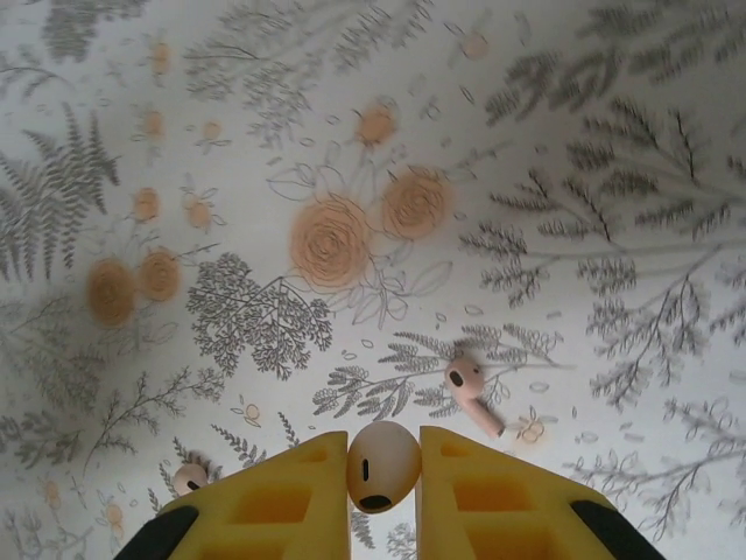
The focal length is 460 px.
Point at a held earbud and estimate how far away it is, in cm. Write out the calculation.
Location: (382, 466)
Edge pixels: (384, 420), (384, 511)
Apparent size = 511 - 420 = 91 px
Real size ≈ 1.5 cm
Distance = focal length × real size / apparent size = 460 × 1.5 / 91 = 7.6 cm
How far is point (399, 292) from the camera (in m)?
0.189
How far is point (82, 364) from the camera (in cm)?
27.2
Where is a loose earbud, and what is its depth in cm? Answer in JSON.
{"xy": [473, 392], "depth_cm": 17.2}
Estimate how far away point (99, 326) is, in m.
0.265
